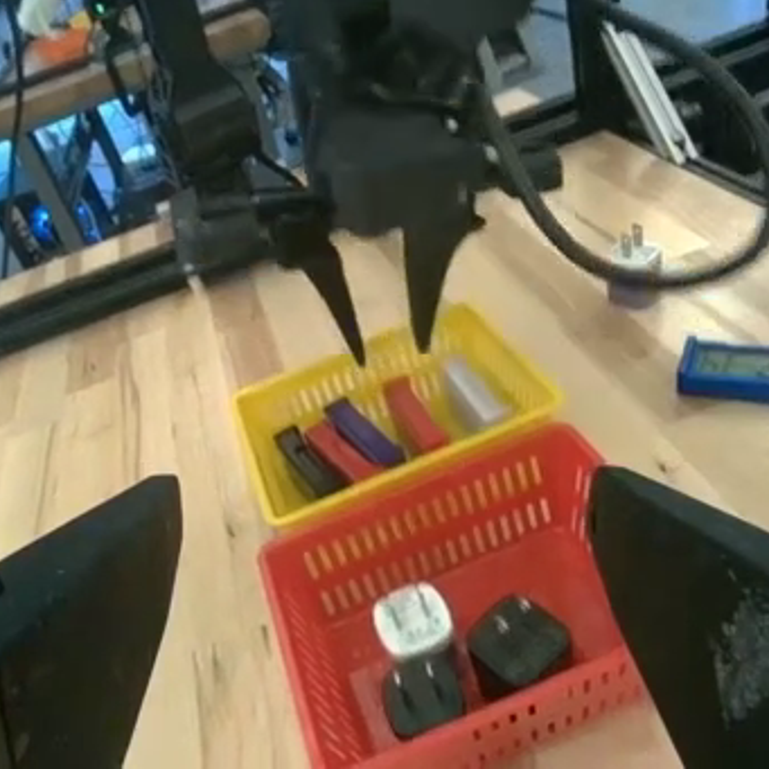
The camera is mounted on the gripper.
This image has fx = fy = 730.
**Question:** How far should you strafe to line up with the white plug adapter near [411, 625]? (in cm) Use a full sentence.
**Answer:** The off-center distance of the white plug adapter near [411, 625] from the gripper centerline is 2.3 centimetres right.

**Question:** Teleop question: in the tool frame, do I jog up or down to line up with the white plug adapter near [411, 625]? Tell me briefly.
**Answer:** Go down.

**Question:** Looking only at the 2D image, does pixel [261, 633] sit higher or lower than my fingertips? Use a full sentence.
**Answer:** Pixel [261, 633] is lower in the 2D image.

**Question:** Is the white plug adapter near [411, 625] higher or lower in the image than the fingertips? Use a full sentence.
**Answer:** The white plug adapter near [411, 625] is lower in the image.

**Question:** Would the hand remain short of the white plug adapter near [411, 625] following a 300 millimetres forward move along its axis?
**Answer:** No.

